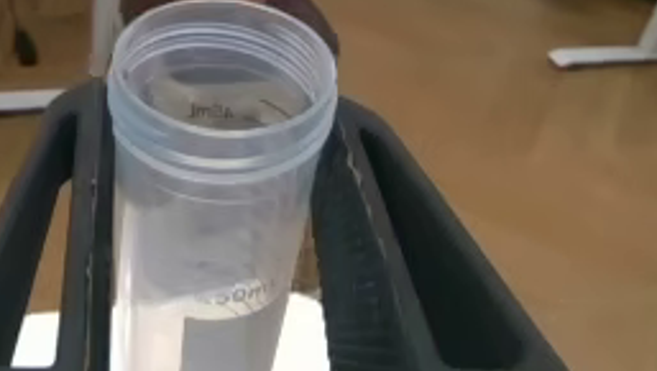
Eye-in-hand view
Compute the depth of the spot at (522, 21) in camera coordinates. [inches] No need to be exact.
94 inches
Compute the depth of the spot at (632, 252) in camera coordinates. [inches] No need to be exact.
68 inches
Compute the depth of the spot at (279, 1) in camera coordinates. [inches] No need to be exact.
48 inches
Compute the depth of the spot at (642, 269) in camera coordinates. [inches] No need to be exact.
67 inches
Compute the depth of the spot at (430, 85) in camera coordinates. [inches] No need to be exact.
80 inches
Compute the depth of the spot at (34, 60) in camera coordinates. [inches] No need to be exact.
71 inches
